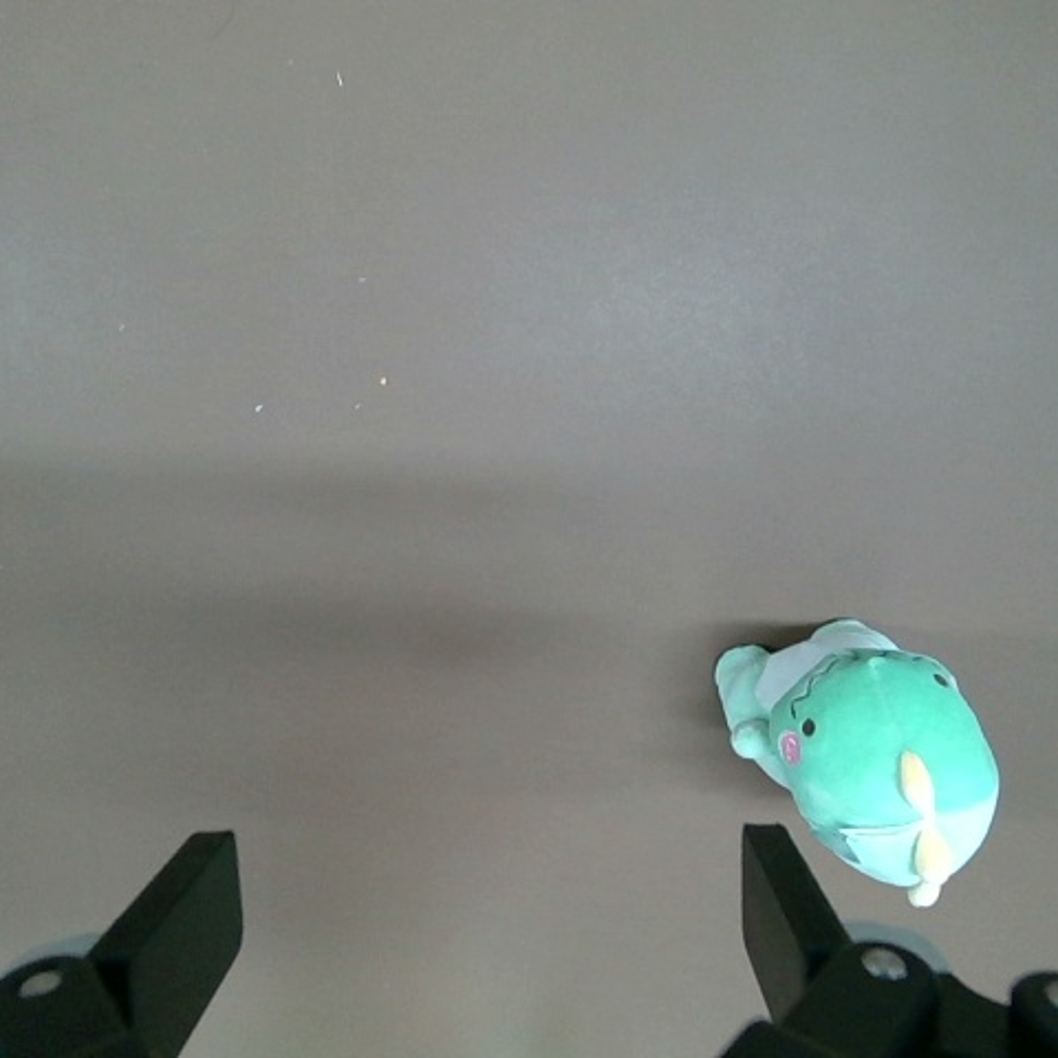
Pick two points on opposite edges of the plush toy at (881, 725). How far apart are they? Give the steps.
Real size ≈ 9.9 cm
Edges: (798, 809), (942, 665)
Size in pixels = √((942 − 798)² + (809 − 665)²) = 204 px
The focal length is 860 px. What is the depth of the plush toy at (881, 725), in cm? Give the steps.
Depth = focal length × real size / size in pixels = 860 × 9.9 / 204 = 41.7 cm
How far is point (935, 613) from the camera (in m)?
0.556
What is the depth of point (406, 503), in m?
0.551
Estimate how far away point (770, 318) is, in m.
0.526
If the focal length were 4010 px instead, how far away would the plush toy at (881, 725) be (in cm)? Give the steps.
Depth = focal length × real size / size in pixels = 4010 × 9.9 / 204 = 194.6 cm
